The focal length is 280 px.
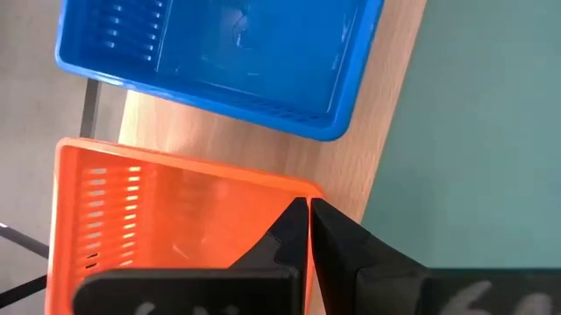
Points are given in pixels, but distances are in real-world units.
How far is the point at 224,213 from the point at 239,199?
0.051 ft

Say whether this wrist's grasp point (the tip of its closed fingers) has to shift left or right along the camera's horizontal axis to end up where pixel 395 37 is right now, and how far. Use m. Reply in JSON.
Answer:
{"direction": "right", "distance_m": 0.053}

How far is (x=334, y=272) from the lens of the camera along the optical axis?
0.07 m

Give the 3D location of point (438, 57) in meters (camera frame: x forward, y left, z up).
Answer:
(0.191, -0.105, 0.070)

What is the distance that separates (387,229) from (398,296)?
6.92 inches

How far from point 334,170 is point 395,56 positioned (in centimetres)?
7.3

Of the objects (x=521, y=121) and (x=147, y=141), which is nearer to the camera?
(x=521, y=121)

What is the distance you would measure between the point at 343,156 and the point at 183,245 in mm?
135

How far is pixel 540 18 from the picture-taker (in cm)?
17.4

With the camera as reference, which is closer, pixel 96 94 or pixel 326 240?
pixel 326 240

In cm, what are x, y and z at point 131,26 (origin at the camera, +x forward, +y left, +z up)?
(17.5, 9.5, 8.3)

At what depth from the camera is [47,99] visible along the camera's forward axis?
142.0cm

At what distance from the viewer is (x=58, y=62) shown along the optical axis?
5.78 inches

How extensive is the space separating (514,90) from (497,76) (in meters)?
0.01

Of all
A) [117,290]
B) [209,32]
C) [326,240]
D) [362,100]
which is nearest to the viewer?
[117,290]

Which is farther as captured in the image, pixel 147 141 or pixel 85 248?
pixel 147 141

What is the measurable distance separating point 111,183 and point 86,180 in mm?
17

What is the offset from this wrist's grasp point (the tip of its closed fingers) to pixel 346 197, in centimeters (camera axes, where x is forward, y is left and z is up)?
(6.1, -2.8, -0.3)

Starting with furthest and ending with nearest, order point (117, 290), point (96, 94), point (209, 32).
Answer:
point (96, 94) > point (209, 32) > point (117, 290)

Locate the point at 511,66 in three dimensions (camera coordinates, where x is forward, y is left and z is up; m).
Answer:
(0.179, -0.146, 0.059)

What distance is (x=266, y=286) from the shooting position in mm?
35

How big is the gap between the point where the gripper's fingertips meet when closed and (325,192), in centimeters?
6.6

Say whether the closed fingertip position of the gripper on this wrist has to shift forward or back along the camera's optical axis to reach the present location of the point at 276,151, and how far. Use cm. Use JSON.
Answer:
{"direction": "forward", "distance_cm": 7.4}

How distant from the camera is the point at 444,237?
0.633ft

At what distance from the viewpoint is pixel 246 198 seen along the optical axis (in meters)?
0.20

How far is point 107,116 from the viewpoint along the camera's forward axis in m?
1.30

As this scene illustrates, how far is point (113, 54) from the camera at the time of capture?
0.17 metres
